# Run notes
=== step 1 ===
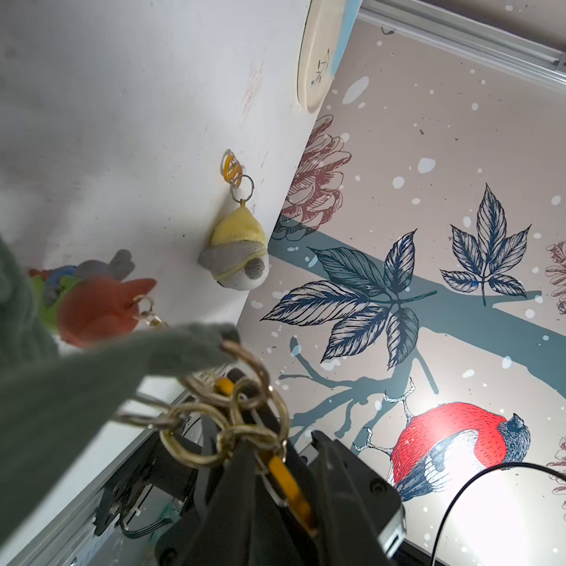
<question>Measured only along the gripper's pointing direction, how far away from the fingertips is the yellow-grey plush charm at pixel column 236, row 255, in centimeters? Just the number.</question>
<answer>23.0</answer>
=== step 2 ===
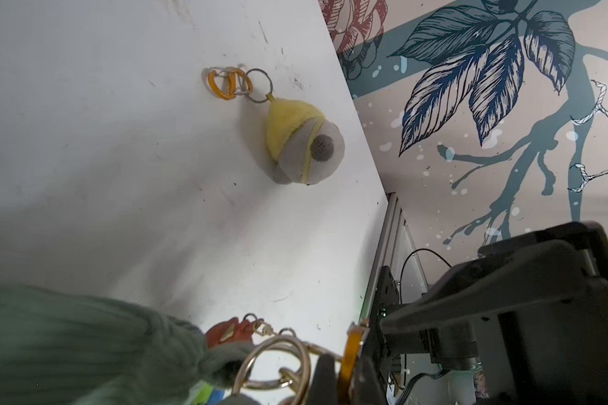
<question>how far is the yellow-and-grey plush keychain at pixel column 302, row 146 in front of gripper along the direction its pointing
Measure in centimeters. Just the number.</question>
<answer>19.4</answer>
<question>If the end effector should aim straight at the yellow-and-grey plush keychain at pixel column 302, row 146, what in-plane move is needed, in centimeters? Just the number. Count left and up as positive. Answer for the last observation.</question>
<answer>[3.8, 0.3]</answer>
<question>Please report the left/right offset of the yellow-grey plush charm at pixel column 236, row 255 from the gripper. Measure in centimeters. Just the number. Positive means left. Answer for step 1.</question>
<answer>5.2</answer>
